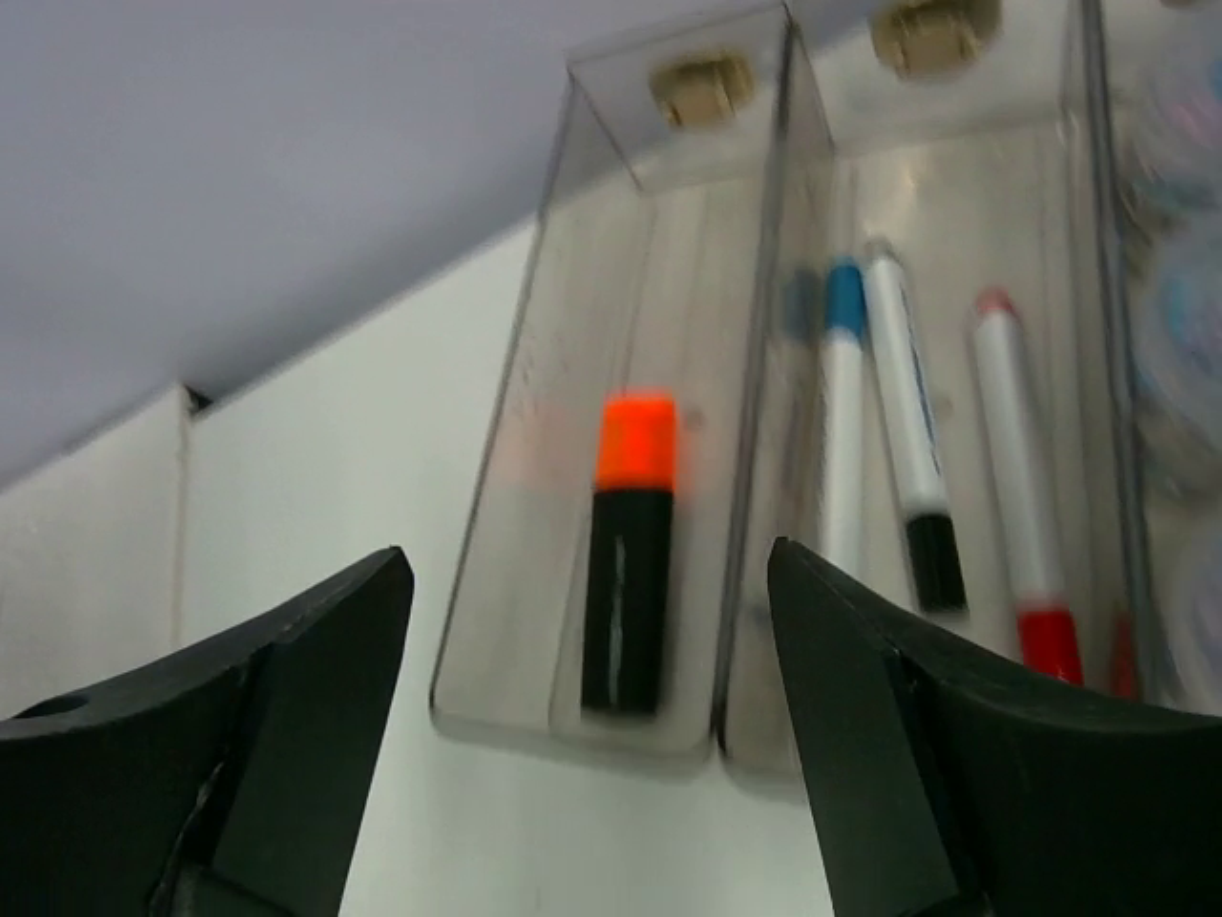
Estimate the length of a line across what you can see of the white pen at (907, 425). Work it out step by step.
Physical size ~ 1.3 cm
Endpoints: (887, 430), (932, 421)
Size in the image = sqrt((932 - 887)**2 + (430 - 421)**2) = 46 px
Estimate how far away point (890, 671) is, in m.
0.085
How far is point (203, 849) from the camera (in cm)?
7.5
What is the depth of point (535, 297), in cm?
23.8
